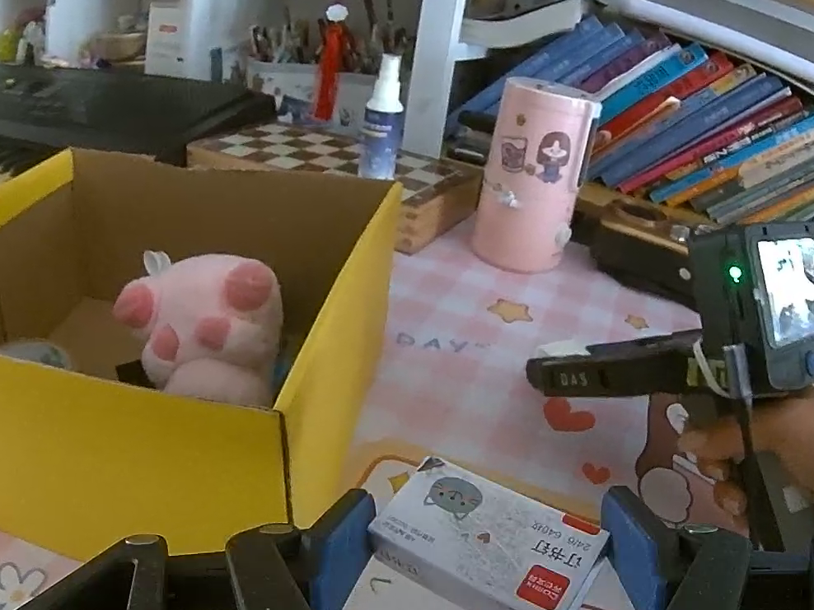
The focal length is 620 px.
Suppose the pink canister and the pink paw plush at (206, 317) trade spots. Would the pink canister then be the one farther left in the image?
Answer: yes
With x increasing rightward in the image, would sorting the list [the pink paw plush, the pink canister] by descending x leave it unchanged?
Answer: no
To focus on the pink canister instead of the pink paw plush, should a photographer set the lens nearer or farther?
Answer: farther
To bring the camera into contact with one of the pink paw plush or the pink canister, which needs more travel?
Answer: the pink canister
